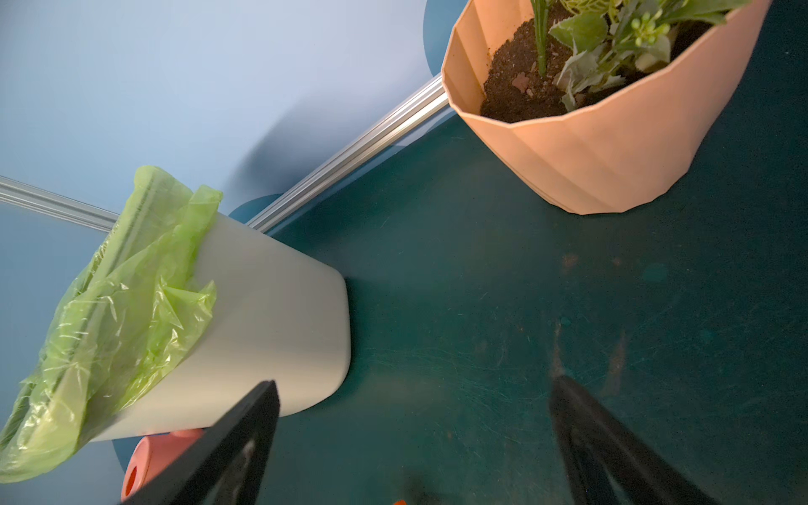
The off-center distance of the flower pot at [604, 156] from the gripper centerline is 13.5 centimeters to the right.
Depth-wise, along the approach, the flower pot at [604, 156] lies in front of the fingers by 12.6 centimeters.
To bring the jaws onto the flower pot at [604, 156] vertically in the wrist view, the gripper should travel 4.4 centimeters up.
